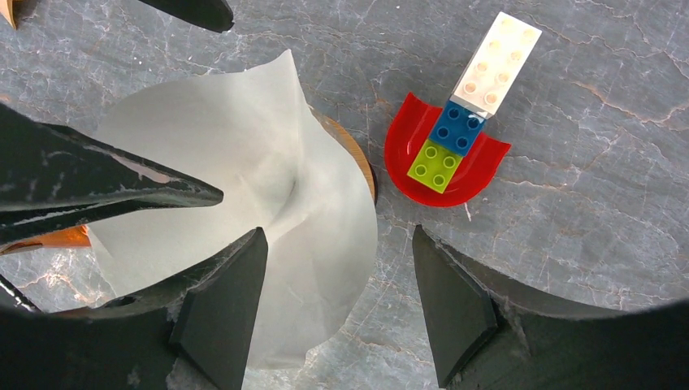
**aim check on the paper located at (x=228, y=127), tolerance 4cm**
no

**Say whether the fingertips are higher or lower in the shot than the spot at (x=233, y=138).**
In the shot, the fingertips appear lower than the spot at (x=233, y=138).

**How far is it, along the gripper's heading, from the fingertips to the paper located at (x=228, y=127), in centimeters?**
Around 2.2cm forward.

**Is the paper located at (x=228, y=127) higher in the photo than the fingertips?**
Yes.

